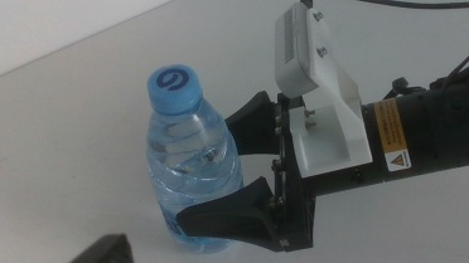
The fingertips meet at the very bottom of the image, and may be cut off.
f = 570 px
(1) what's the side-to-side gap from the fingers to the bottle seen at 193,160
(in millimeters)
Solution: Left: 70 mm.
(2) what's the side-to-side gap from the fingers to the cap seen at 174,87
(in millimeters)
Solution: Left: 76 mm.
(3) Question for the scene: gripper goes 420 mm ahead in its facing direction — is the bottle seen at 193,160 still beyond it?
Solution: No.
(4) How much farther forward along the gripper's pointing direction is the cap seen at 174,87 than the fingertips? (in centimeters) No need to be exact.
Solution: Around 22 cm.
